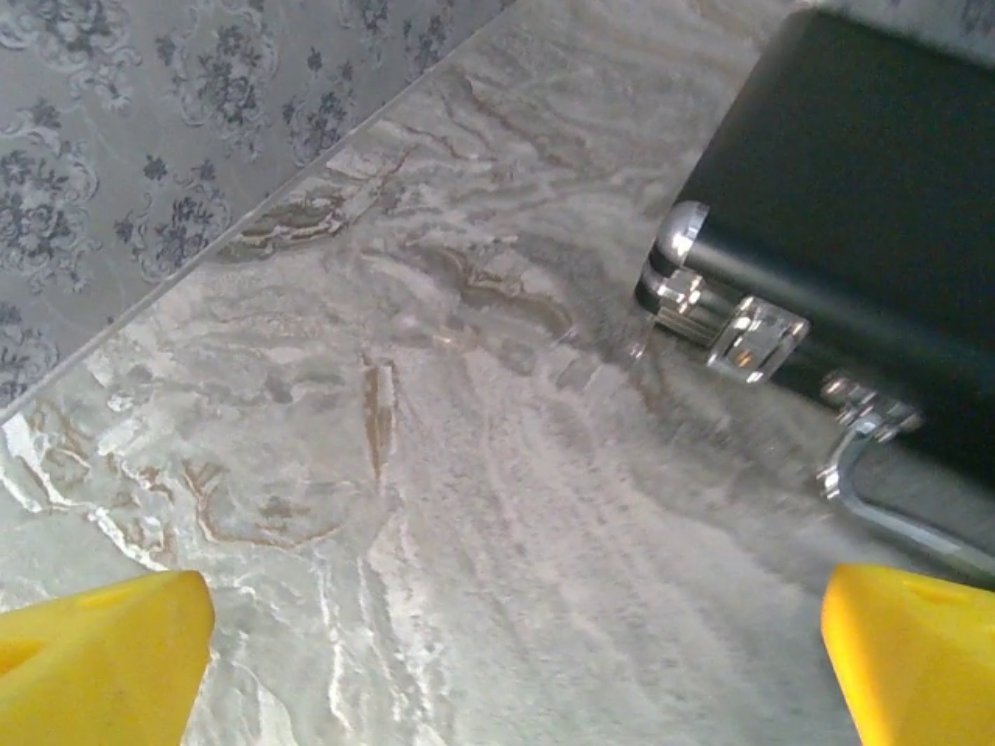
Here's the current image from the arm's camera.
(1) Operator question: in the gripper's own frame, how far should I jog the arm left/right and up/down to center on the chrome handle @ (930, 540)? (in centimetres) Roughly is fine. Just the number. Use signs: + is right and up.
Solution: +16, -8
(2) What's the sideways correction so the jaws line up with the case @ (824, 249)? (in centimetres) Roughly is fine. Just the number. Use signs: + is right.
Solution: +11
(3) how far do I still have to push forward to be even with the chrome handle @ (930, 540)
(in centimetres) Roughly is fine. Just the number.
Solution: 11
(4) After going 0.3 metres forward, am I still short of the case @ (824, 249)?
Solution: no
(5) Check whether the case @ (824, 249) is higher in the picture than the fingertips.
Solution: yes
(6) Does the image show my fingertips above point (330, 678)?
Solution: yes
